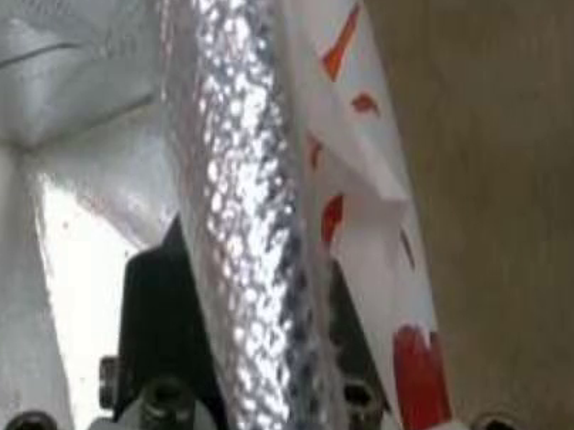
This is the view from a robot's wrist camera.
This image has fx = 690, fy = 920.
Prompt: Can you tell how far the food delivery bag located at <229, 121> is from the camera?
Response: 9 centimeters

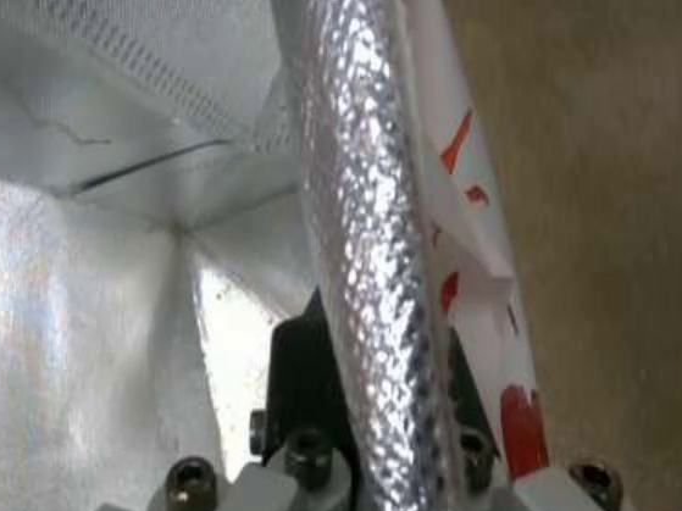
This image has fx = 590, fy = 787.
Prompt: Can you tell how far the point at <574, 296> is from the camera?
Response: 76 centimeters

